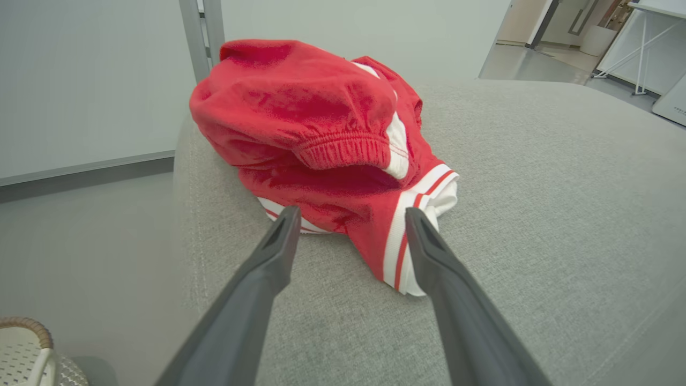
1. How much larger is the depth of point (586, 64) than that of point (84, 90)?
~264.9 centimetres
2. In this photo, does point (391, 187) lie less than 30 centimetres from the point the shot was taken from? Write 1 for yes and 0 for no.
1
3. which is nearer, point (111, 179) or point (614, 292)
point (614, 292)
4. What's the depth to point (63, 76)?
~49.8 centimetres
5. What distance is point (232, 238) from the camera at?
~20.5 centimetres
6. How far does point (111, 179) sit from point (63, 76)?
~28.2 centimetres
